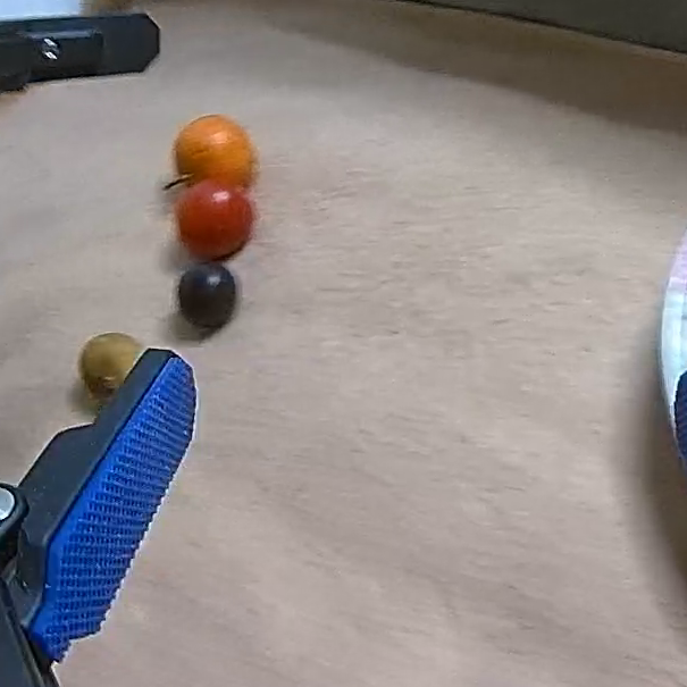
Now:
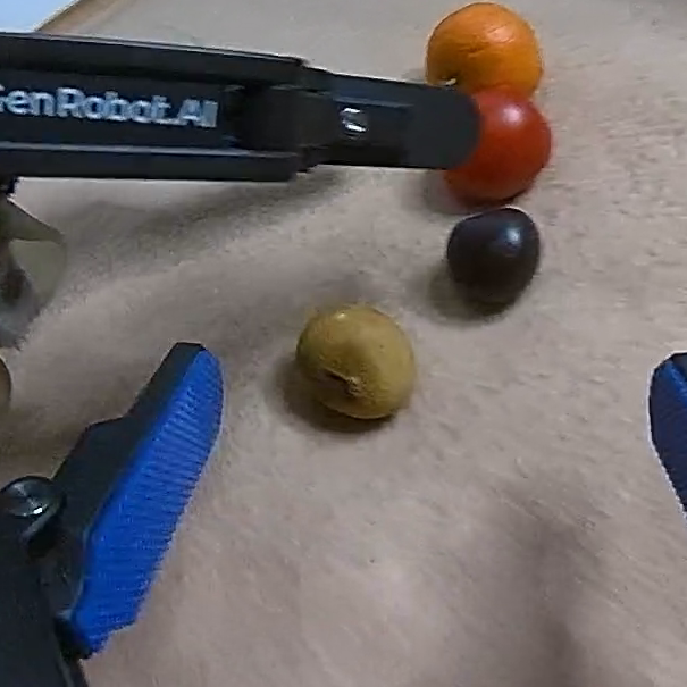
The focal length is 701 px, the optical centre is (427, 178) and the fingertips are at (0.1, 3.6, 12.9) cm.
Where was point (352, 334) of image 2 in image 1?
[108, 349]
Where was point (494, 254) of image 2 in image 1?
[199, 293]
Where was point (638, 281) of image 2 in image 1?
[306, 304]
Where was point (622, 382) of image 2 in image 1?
[287, 372]
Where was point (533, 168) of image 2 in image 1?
[240, 233]
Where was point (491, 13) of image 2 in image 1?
[213, 122]
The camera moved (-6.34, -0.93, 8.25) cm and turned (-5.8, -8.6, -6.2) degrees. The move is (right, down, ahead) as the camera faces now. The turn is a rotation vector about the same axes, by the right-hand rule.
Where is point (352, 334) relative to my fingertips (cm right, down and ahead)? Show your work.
In image 1: (108, 349)
Lens distortion: too large to triangulate
Depth by eye ≈ 15.5 cm
Right of the camera = (x − centre x) × depth / focal length = (352 − 427) × 15.5 / 701 = -1.7 cm
Down from the camera = (y − centre y) × depth / focal length = (334 − 178) × 15.5 / 701 = 3.4 cm
Offset = (right, down, depth) − fingertips = (-1.7, 3.4, 15.5) − (0.1, 3.6, 12.9) = (-1.8, -0.2, 2.6) cm
Would closing now pinch that exact spot? no
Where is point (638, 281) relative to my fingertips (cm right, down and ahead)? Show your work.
In image 1: (306, 304)
Lens distortion: small
Without the rotation = (306, 304) rotated by (5.8, 8.6, 6.2) degrees = (404, 223)
Shift in x = 404 − 638 = -234 px
Pixels from centre = 404 − 427 = -23 px
Depth = (focal length × move right − pixels from centre × move ahead) / shift = (701 × (-6.34) − (-23) × 8.25) / (-234) = (-4444.34 − (-189.75)) / (-234) = -4254.59 / (-234) = 18.2 cm
Right of the camera ≈ 5.7 cm
Down from the camera ≈ 2.8 cm
Offset = (right, down, depth) − fingertips = (5.7, 2.8, 18.2) − (0.1, 3.6, 12.9) = (5.6, -0.8, 5.3) cm
Would closing now pinch that exact spot? no
